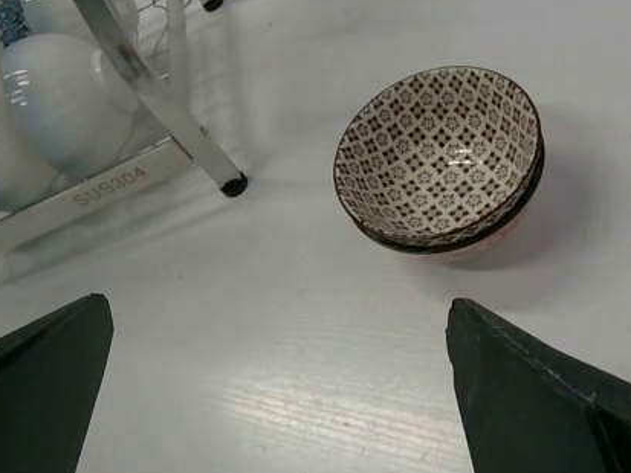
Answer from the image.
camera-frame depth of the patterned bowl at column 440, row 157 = 39 centimetres.
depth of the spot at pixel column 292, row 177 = 47 centimetres.
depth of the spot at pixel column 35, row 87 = 43 centimetres.
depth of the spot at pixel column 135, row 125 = 48 centimetres.
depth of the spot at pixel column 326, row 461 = 35 centimetres.
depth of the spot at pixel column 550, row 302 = 34 centimetres.
